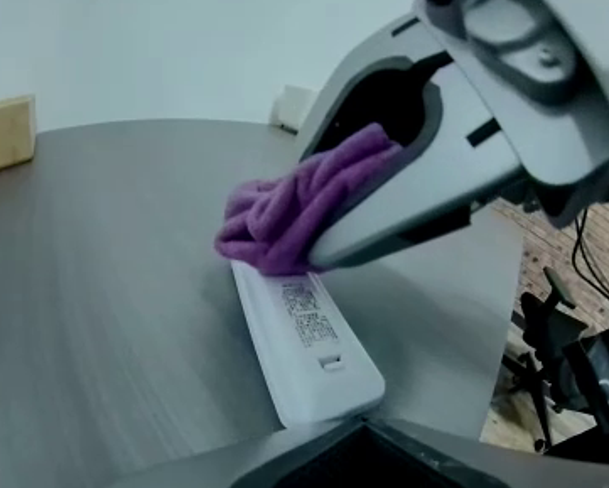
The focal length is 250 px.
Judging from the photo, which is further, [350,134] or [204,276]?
[204,276]

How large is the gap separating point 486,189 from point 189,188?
0.275 meters

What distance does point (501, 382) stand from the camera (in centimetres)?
90.9

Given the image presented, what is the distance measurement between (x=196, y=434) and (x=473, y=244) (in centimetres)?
40.9

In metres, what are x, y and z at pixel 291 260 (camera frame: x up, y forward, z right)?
(-0.009, 0.133, -0.007)

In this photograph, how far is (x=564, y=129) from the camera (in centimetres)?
5.7

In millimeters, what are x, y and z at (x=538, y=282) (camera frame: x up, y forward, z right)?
(-194, 1248, 1548)

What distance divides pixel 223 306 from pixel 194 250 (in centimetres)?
6.0

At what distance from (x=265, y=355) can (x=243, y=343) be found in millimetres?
22

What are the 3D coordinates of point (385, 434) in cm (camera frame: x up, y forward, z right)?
(-5.8, 6.1, 2.3)

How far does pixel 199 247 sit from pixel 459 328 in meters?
0.208

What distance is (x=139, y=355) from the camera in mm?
106

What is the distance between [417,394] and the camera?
0.111m

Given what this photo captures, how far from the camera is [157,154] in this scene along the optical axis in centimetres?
35.9

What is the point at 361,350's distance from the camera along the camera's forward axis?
0.107 meters

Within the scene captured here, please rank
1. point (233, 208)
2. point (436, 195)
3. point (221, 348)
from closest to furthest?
1. point (436, 195)
2. point (221, 348)
3. point (233, 208)

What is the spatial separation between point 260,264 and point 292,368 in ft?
0.193

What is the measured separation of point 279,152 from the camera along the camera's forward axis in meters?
0.500

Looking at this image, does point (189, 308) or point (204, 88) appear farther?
point (204, 88)

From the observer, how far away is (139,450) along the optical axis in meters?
0.071

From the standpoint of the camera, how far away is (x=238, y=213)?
0.470 ft

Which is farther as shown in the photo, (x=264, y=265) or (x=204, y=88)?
(x=204, y=88)

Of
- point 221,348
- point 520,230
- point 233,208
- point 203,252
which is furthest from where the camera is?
point 520,230
